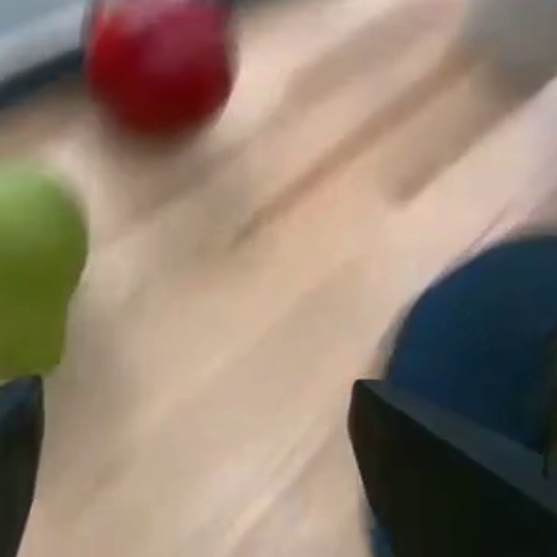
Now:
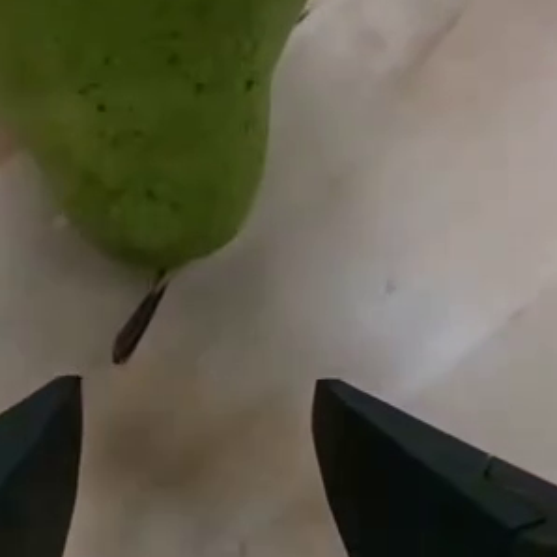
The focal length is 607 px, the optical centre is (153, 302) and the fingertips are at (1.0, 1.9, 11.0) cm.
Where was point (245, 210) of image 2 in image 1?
[63, 350]
